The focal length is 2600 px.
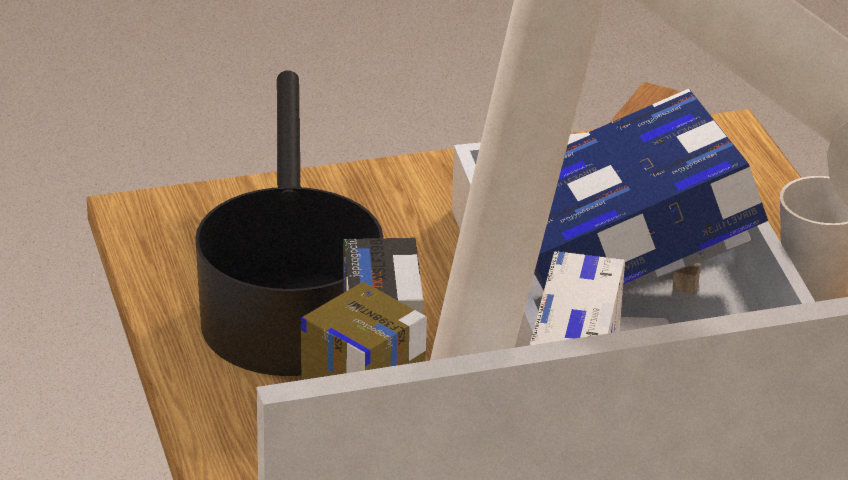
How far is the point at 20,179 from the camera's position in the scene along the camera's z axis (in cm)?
413.8

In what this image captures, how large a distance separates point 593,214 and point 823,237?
0.762ft

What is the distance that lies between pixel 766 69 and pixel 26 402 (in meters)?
2.236

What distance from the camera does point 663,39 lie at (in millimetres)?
4568

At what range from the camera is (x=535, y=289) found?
2.448 metres

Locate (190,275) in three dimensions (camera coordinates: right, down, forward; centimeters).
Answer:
(-22.1, 3.4, 245.9)

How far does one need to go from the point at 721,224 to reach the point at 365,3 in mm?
2425

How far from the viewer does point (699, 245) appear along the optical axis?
7.527ft

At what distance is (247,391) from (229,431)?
5.9 cm

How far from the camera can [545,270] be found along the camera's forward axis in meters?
2.272

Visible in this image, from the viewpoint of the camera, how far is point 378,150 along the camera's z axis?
4236 millimetres

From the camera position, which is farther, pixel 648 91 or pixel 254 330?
pixel 648 91

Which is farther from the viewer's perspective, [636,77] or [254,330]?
[636,77]

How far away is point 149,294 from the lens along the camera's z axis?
243.2cm

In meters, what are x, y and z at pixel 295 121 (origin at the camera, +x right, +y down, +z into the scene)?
(-0.123, -0.113, 2.486)

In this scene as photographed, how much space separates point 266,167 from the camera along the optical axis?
4185 mm

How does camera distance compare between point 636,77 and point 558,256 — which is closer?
point 558,256

